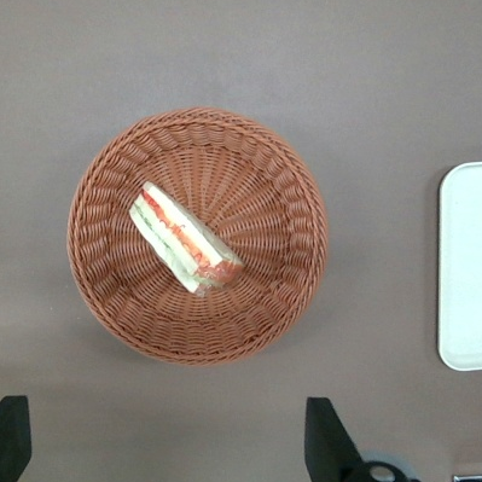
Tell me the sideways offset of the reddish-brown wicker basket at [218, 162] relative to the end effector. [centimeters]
right by 2.8 cm
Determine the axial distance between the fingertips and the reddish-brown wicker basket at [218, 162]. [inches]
about 16.1 in
